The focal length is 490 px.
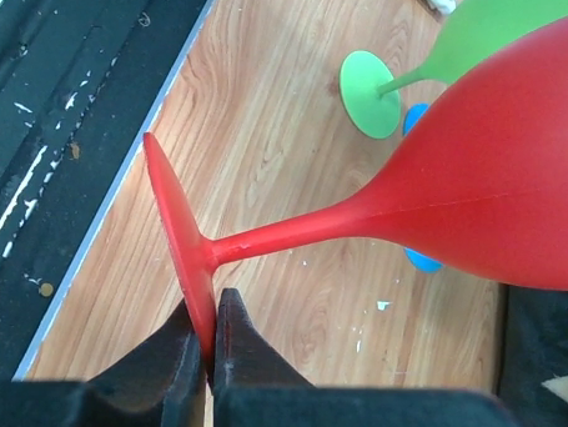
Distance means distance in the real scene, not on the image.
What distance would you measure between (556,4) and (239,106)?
0.184 m

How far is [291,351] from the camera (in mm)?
321

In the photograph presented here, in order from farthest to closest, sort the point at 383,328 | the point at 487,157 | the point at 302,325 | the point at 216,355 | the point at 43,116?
the point at 383,328 → the point at 302,325 → the point at 43,116 → the point at 487,157 → the point at 216,355

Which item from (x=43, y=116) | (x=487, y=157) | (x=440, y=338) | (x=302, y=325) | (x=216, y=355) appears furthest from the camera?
(x=440, y=338)

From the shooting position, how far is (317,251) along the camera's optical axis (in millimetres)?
349

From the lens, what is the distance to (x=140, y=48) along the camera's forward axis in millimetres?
298

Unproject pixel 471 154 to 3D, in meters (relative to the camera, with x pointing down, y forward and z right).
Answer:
(-0.015, 0.129, 0.047)

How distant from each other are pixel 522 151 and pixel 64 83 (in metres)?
0.220

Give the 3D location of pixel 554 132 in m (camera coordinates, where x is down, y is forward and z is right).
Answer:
(-0.019, 0.121, 0.063)

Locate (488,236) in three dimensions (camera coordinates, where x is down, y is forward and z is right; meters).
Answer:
(0.006, 0.131, 0.053)

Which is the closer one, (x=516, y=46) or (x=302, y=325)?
(x=516, y=46)

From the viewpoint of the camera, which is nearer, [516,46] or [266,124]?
[516,46]

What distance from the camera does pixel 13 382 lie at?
0.103 ft

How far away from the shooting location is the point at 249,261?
0.309 meters

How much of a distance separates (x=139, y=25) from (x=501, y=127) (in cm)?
24.8

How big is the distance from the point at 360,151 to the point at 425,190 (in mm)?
268

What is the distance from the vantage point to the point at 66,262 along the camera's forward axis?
242 millimetres

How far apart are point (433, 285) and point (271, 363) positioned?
1.233ft

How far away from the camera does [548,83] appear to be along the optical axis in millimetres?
123

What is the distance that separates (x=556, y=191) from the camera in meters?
0.122

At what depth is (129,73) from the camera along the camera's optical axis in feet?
0.944

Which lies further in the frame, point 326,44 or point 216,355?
point 326,44

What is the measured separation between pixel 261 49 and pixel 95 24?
120 millimetres
